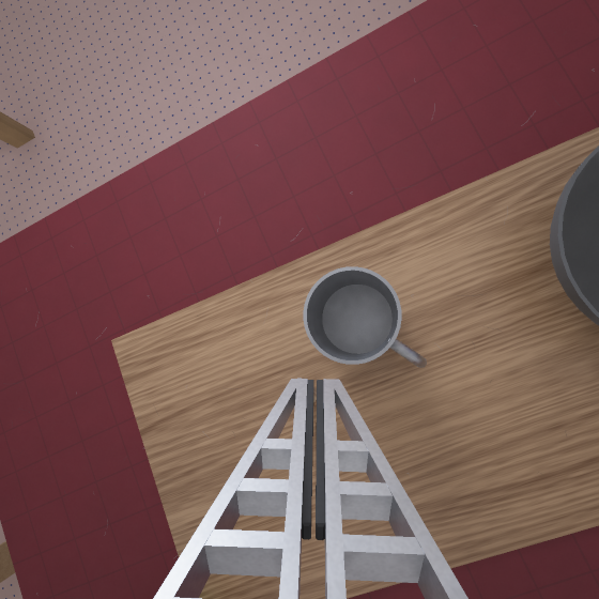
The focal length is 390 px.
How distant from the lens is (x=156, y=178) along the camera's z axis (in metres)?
0.483

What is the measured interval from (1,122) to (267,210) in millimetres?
1566

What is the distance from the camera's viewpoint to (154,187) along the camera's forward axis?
0.483 m

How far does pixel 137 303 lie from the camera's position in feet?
1.556

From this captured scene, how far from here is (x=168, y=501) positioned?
1.454ft

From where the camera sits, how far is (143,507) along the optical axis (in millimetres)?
451

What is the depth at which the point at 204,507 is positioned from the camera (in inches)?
17.10

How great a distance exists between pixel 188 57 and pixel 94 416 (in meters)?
1.466

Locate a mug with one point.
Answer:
(355, 318)

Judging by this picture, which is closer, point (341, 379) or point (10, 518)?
point (341, 379)

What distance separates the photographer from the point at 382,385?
1.339 feet

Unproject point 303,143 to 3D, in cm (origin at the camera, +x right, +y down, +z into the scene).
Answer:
(0.4, -18.1, 45.0)

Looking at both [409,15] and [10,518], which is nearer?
[409,15]

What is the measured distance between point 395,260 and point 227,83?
131.4 centimetres

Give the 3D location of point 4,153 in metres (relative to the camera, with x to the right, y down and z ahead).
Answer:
(-1.220, -0.604, 1.596)

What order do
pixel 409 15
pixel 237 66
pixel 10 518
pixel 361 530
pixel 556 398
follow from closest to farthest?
1. pixel 556 398
2. pixel 361 530
3. pixel 409 15
4. pixel 10 518
5. pixel 237 66

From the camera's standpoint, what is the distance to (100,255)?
49.0 cm

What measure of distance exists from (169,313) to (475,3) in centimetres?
49.2
